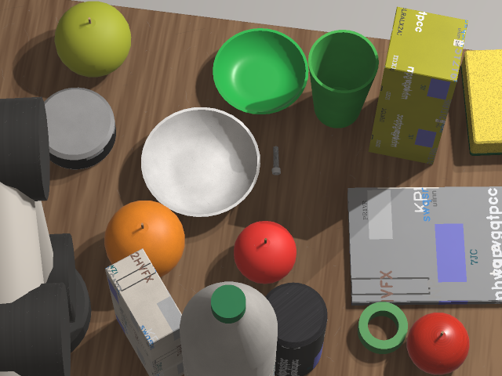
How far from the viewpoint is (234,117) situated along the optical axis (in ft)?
5.849

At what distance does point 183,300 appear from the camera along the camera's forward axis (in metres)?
1.739

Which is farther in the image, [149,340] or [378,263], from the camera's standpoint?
[378,263]

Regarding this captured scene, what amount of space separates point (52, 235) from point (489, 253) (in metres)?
0.463

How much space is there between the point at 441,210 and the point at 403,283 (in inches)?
3.67

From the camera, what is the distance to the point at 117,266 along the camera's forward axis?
1.581m

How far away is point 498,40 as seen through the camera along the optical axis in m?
2.714

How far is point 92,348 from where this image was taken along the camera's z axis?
171.8 cm

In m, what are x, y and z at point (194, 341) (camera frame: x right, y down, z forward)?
(-0.050, 0.135, 1.463)

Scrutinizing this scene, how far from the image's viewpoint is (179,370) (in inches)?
66.42

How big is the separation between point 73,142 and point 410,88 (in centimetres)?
37.2

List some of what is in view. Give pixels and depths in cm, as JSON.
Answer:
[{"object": "bottle", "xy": [228, 332], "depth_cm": 143.4}]

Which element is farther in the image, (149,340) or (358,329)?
(358,329)

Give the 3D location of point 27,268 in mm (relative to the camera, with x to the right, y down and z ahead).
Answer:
(-185, 67, 1376)

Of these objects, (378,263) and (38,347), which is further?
(378,263)

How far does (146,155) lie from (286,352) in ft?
0.944

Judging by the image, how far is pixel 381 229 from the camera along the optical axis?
1759mm

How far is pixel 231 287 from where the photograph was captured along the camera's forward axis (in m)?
1.417
